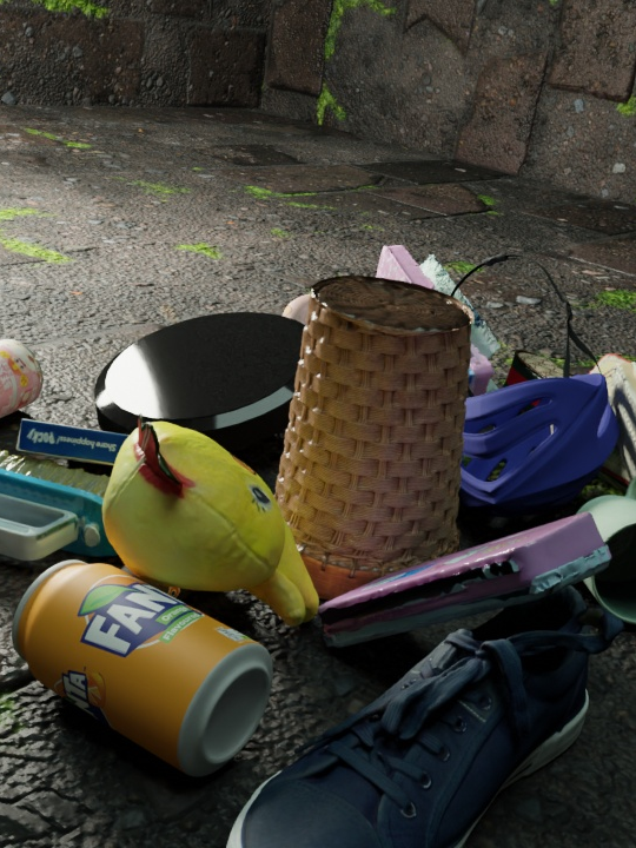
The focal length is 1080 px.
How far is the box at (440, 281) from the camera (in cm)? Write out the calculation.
Opposite edges: (382, 248), (495, 388)
True size ≈ 20.0 cm
Size in the image = sqrt((495 - 382)^2 + (388 - 248)^2) = 180 px
Depth = focal length * true size / size in the image = 1080 * 20.0 / 180 = 120.0 cm
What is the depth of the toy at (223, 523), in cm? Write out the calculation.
Opposite edges: (102, 515), (312, 580)
True size ≈ 14.1 cm
Size in the image = sqrt((312 - 102)^2 + (580 - 515)^2) = 220 px
Depth = focal length * true size / size in the image = 1080 * 14.1 / 220 = 69.2 cm
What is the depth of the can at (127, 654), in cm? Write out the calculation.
Opposite edges: (26, 590), (256, 728)
True size ≈ 15.4 cm
Size in the image = sqrt((256 - 26)^2 + (728 - 590)^2) = 268 px
Depth = focal length * true size / size in the image = 1080 * 15.4 / 268 = 62.1 cm
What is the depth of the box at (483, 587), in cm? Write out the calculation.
Opposite edges: (322, 629), (603, 540)
True size ≈ 18.4 cm
Size in the image = sqrt((603 - 322)^2 + (629 - 540)^2) = 295 px
Depth = focal length * true size / size in the image = 1080 * 18.4 / 295 = 67.4 cm
